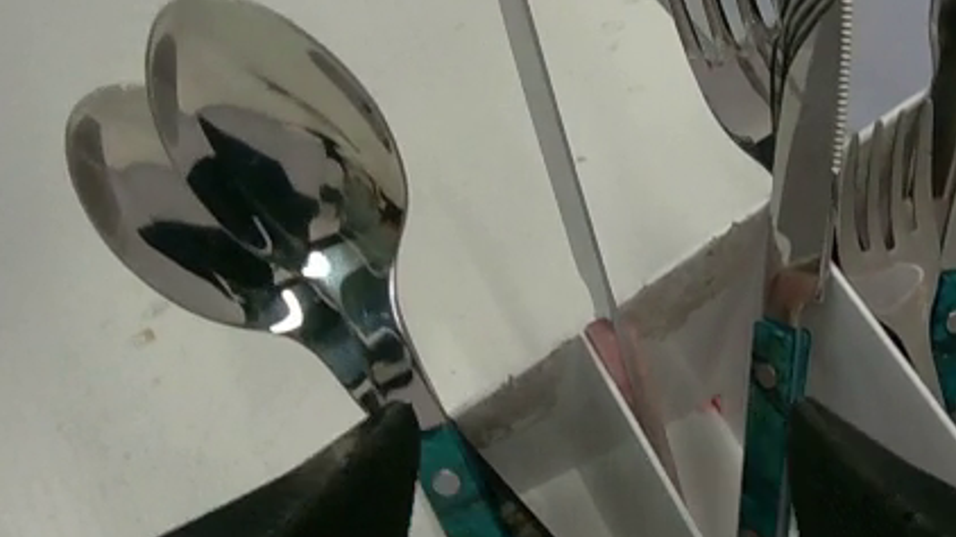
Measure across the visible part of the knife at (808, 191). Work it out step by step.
Actual span ≈ 1.3 cm
Edges: (774, 189), (835, 194)
Span in pixels = sqrt((835 - 774)^2 + (194 - 189)^2) = 61 px
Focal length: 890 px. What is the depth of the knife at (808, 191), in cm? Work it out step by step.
Distance = focal length * actual span / span in pixels = 890 * 1.3 / 61 = 19.0 cm
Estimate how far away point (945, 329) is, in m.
0.208
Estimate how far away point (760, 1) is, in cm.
18.0
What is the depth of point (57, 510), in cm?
27.2
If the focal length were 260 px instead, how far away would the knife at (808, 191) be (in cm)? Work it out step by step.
Distance = focal length * actual span / span in pixels = 260 * 1.3 / 61 = 5.5 cm
